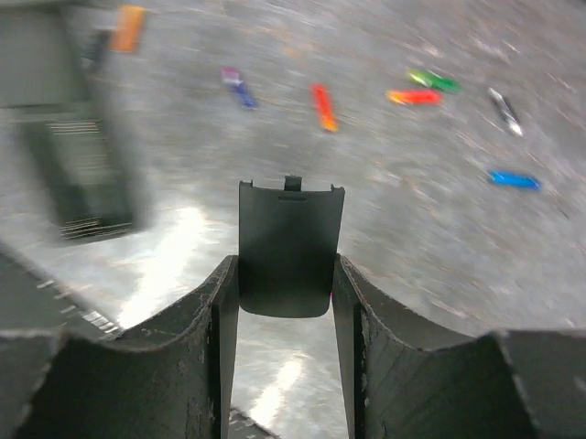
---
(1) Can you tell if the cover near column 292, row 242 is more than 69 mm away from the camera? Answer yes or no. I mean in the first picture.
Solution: Yes.
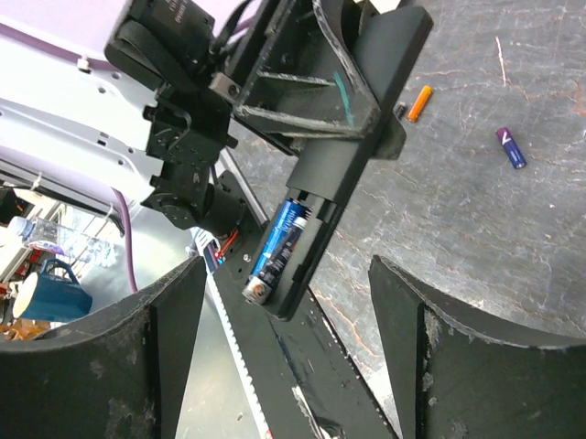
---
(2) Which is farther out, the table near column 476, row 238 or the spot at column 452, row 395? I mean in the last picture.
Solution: The table near column 476, row 238.
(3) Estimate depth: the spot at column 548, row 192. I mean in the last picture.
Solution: 293 mm.
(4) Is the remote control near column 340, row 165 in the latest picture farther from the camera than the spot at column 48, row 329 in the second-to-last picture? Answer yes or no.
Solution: No.
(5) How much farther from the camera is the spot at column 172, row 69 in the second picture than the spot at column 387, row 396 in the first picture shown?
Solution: 184 mm.
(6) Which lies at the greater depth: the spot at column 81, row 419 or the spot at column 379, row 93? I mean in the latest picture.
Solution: The spot at column 379, row 93.
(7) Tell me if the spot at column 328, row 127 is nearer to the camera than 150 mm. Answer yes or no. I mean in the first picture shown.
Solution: No.
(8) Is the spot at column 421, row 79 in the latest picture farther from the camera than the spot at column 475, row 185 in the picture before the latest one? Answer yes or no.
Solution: Yes.
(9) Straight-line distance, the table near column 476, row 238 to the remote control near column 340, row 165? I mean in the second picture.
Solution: 219 mm.
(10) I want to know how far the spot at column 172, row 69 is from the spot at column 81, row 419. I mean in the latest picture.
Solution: 238 mm.
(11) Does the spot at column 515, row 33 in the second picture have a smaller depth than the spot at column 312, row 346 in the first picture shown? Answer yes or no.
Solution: No.
